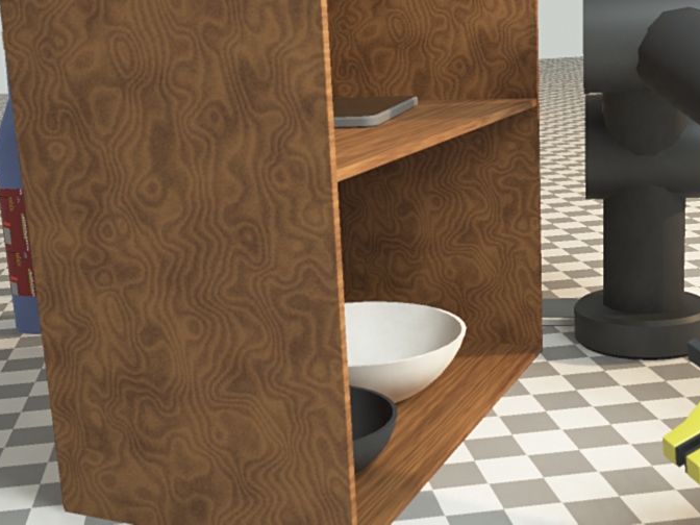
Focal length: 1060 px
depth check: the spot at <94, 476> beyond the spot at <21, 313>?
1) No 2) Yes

1)

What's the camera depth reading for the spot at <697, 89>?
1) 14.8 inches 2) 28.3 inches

2)

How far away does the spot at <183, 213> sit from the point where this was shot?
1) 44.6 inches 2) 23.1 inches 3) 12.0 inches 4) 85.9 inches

2)

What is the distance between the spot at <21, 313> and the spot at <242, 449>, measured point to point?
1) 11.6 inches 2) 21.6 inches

2)

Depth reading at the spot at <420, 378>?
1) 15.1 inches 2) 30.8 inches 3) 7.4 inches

2)

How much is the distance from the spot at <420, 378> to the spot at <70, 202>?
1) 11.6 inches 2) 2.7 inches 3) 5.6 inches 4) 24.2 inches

1)

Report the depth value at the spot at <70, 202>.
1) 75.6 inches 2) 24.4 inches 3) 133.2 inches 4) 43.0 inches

2)

